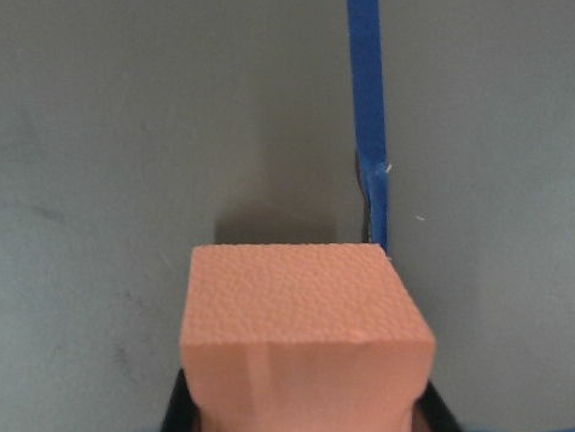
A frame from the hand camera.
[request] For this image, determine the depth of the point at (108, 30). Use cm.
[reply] 16.6 cm
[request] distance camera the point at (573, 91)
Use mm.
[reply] 189 mm
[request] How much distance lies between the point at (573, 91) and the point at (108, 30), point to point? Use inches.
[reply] 6.0 in
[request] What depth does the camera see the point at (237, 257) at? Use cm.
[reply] 17.5 cm
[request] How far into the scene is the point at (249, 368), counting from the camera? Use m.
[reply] 0.138 m
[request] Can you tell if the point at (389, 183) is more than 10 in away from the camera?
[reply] no
